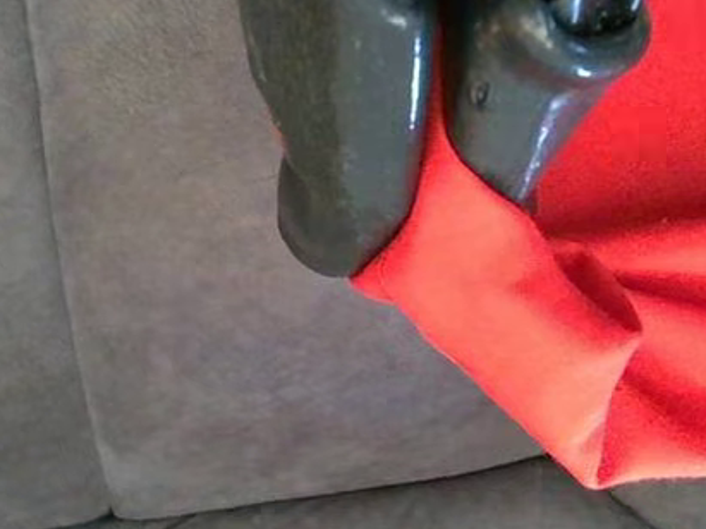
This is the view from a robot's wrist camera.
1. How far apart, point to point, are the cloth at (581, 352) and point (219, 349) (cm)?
42.1
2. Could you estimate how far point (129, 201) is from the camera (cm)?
39.1
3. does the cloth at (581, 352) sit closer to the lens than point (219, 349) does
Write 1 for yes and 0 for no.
1
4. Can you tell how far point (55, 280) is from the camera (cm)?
42.5
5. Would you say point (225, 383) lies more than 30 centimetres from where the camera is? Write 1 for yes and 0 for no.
1
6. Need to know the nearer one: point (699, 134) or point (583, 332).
point (583, 332)
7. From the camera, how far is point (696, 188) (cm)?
11.1
